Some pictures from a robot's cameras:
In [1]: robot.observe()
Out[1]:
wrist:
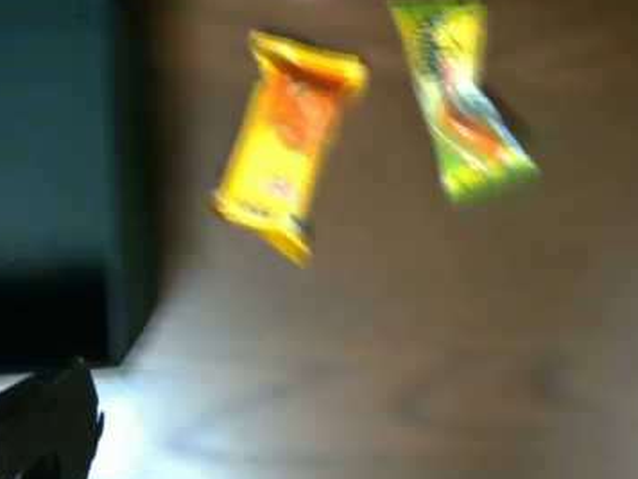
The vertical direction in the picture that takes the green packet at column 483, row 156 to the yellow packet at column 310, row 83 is up.
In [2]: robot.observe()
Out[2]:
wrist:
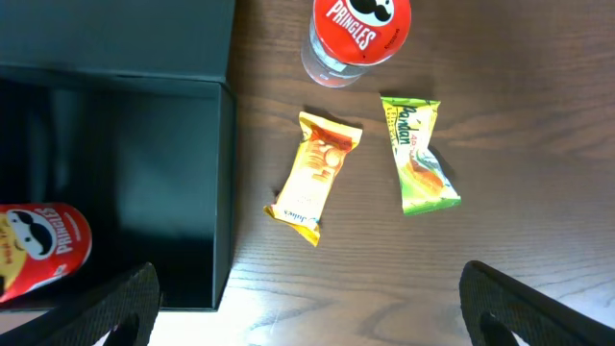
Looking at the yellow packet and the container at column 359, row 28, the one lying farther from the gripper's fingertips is the yellow packet.
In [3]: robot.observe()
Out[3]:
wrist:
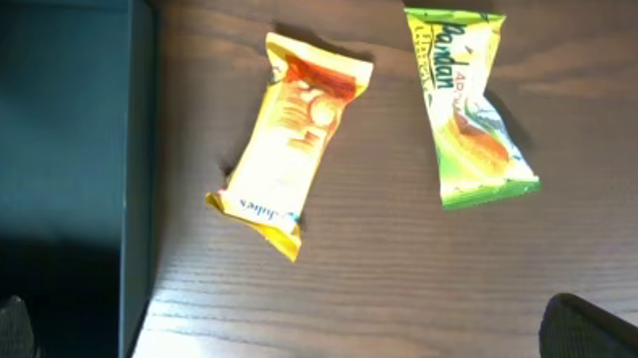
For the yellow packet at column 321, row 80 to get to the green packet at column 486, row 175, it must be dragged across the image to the right.
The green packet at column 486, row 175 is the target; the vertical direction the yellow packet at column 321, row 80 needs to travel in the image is down.
